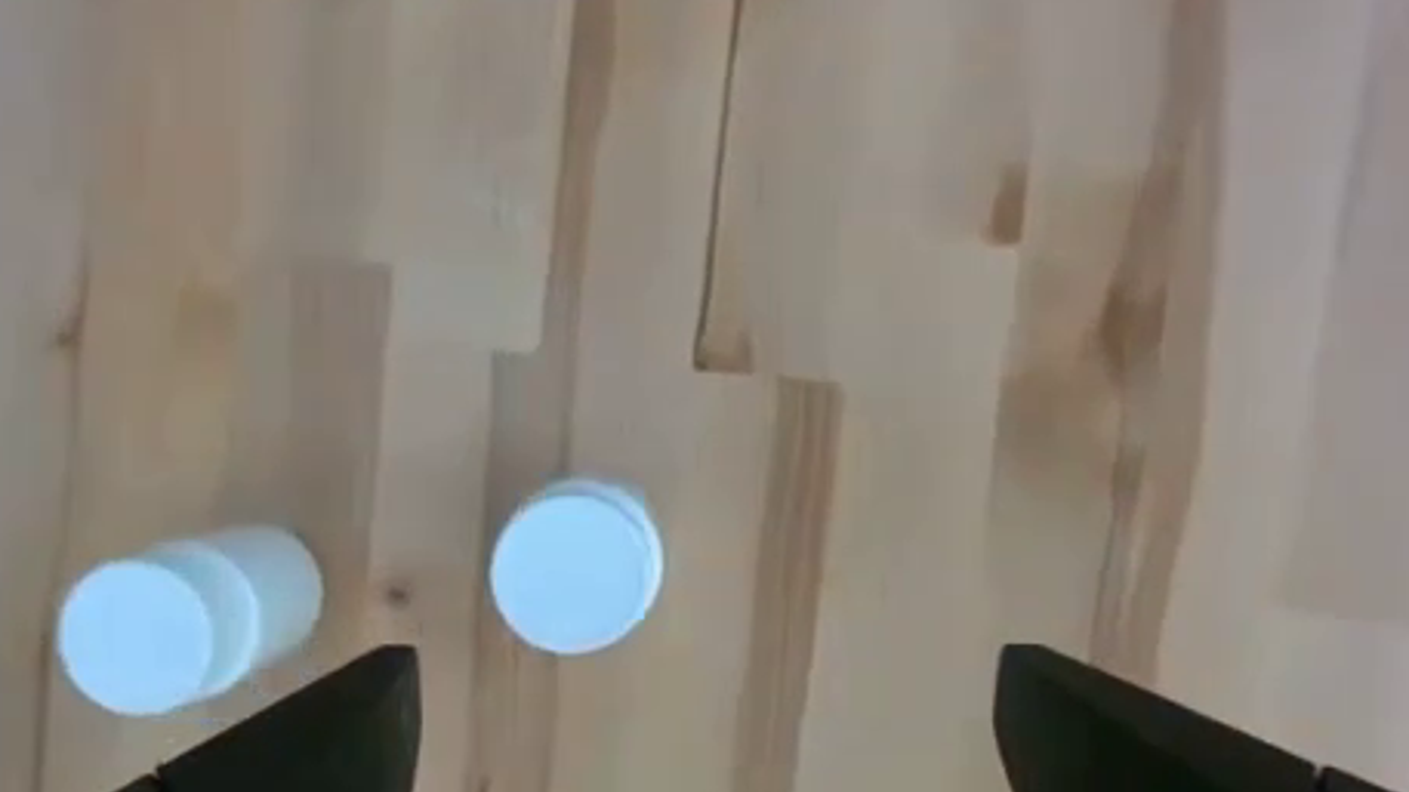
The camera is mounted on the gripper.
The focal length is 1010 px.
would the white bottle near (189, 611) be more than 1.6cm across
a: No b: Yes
b
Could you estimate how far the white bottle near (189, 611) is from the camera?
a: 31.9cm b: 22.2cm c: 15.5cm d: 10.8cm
b
